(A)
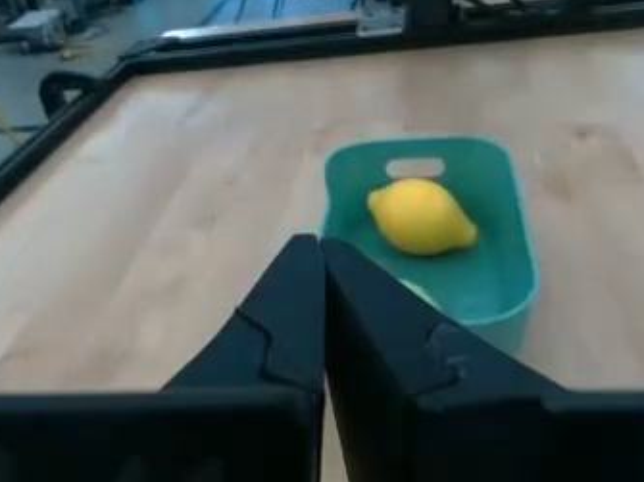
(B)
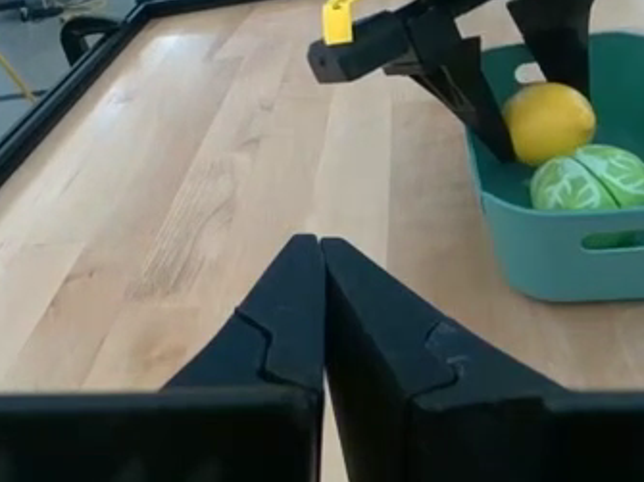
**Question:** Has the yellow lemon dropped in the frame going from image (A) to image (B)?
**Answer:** no

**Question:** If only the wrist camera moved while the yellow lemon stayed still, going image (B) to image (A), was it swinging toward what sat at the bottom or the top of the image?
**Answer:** the top

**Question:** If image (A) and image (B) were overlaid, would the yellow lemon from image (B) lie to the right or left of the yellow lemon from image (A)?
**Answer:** right

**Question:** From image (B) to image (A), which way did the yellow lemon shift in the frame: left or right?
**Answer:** left

